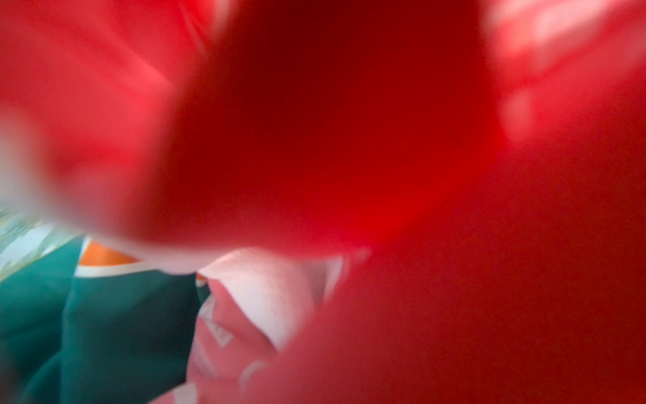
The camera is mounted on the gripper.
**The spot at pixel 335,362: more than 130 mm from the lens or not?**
no

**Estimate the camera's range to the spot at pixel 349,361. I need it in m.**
0.066 m

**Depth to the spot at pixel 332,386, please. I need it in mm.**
83 mm

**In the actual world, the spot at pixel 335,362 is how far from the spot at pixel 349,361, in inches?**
1.6 in

